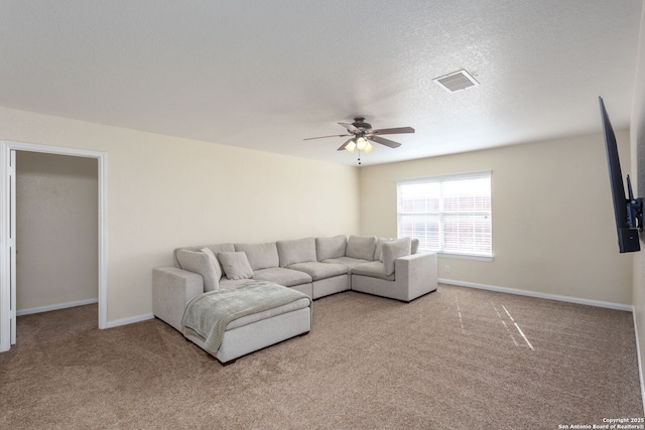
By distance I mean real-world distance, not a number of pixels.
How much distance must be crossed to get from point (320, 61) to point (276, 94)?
28.4 inches

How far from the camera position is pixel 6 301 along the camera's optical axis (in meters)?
3.22

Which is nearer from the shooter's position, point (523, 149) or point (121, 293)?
point (121, 293)

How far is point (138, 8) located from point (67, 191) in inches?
167

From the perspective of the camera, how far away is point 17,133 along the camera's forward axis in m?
3.30

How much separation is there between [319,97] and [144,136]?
8.50 feet

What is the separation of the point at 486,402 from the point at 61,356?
3.74m

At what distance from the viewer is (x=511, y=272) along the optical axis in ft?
17.1

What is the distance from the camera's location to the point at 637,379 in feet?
8.15

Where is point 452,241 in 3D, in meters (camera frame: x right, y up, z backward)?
(2.45, -0.50, -5.98)

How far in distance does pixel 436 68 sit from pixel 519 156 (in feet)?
11.4

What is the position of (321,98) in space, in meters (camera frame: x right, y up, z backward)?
(0.00, 1.12, -3.04)

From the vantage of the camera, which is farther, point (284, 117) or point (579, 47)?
point (284, 117)

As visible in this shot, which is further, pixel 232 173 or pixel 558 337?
pixel 232 173

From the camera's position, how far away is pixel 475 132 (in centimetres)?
435

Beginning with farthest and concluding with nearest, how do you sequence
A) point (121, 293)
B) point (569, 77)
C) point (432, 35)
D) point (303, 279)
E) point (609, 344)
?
point (303, 279)
point (121, 293)
point (609, 344)
point (569, 77)
point (432, 35)

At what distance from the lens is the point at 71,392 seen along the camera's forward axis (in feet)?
7.97

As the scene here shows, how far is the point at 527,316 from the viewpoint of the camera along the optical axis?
402 cm

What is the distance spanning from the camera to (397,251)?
493 centimetres

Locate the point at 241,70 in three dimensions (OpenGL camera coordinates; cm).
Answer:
(-63, 112, -247)

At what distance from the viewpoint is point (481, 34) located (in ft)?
6.58

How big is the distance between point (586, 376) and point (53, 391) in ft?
13.8

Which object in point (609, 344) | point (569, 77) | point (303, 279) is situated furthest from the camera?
point (303, 279)
